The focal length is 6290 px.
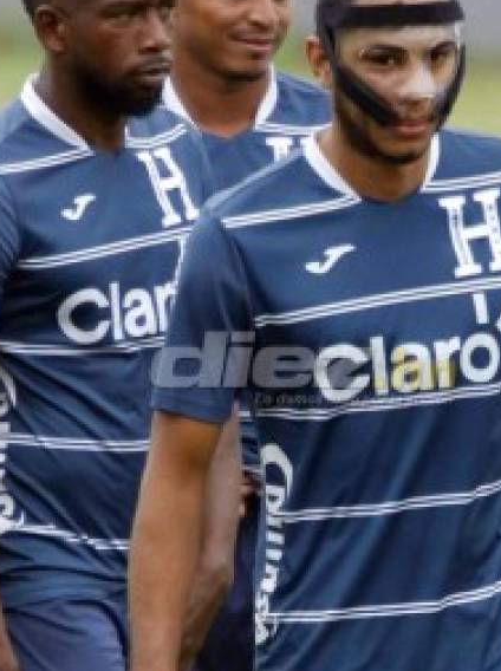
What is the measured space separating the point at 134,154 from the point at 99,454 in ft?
2.45

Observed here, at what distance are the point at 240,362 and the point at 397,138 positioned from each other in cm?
50

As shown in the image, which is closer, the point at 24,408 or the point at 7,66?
the point at 24,408

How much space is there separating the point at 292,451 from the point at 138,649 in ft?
1.64

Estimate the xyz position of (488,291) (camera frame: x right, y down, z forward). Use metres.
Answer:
(0.44, -0.08, 11.65)

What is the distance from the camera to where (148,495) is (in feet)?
37.8

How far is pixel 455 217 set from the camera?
11717 mm

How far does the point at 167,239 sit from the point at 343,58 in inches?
56.4

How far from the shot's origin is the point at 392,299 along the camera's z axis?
11522 millimetres

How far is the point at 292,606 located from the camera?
1174cm

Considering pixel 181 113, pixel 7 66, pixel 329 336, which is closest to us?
pixel 329 336

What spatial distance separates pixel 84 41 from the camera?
1309 centimetres

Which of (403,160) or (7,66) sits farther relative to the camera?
(7,66)

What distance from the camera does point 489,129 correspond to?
141ft

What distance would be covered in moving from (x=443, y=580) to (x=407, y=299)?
1.77 ft

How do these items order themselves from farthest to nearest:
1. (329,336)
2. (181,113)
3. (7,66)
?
(7,66), (181,113), (329,336)

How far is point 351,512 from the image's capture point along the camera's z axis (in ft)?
37.9

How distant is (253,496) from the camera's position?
577 inches

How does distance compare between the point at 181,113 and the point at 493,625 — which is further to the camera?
the point at 181,113

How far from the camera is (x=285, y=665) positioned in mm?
11786

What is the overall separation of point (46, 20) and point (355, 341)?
6.76ft

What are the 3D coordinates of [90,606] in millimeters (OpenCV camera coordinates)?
(-327, 554, 12852)

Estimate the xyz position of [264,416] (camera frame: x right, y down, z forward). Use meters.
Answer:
(0.03, 0.15, 11.72)
